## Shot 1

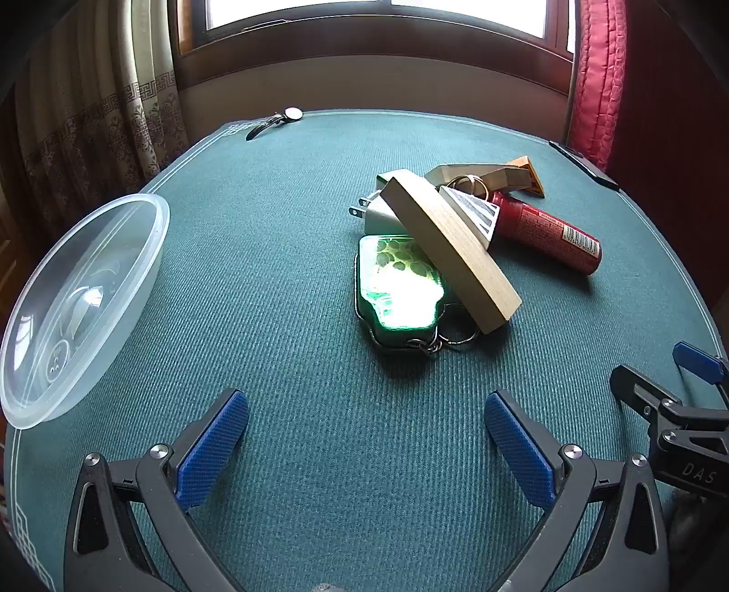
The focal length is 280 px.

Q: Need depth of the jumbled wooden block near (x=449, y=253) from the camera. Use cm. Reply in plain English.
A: 12.3 cm from the camera.
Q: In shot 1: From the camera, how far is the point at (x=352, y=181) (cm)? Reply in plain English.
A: Looks like 22.8 cm.
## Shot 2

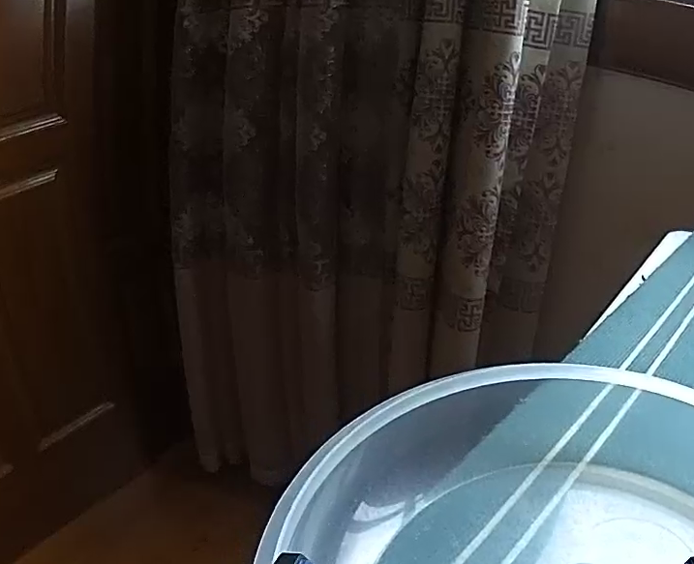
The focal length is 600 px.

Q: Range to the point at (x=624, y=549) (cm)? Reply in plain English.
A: The camera is 19.0 cm from the point at (x=624, y=549).
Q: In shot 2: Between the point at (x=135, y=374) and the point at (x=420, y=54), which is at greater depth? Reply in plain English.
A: The point at (x=135, y=374) sits farther back.
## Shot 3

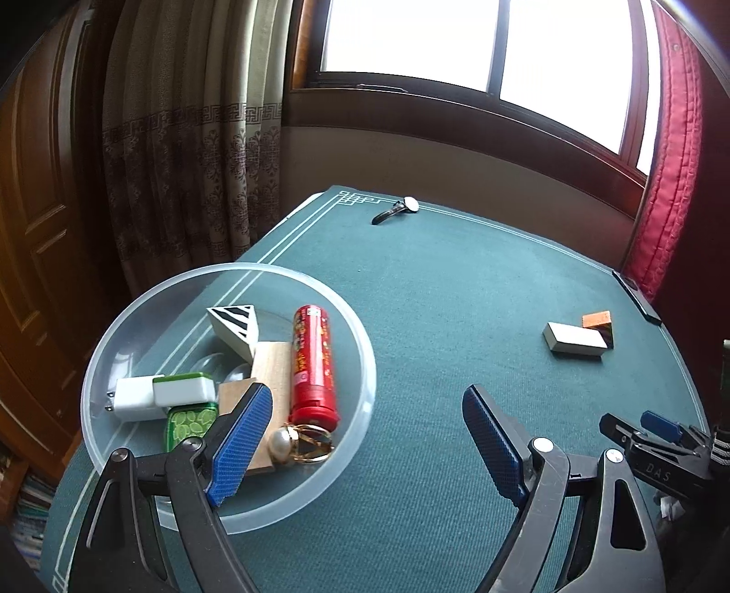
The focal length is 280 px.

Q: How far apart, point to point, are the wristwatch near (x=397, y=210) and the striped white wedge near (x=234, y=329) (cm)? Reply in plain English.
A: Best guess: 34.0 cm.
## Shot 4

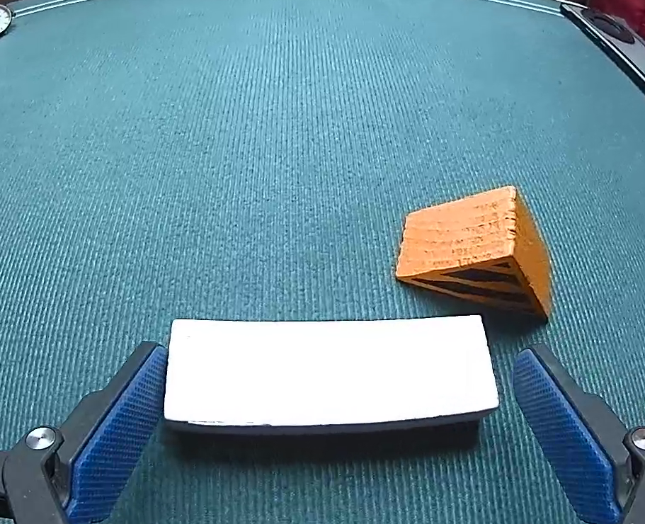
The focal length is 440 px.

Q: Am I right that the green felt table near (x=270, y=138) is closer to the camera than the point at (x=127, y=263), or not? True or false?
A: False
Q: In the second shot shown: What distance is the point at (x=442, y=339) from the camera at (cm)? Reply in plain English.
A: 83.9 cm from the camera.
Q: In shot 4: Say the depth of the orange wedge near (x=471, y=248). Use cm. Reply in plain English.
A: Roughly 13.0 cm from the viewpoint.
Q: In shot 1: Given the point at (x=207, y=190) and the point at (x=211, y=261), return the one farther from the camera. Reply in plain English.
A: The farther one is the point at (x=207, y=190).
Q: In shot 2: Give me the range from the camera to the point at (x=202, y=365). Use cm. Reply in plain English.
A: It's about 101.9 cm away.
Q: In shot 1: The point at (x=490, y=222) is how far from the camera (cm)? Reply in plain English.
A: The point at (x=490, y=222) sits about 14.1 cm away.
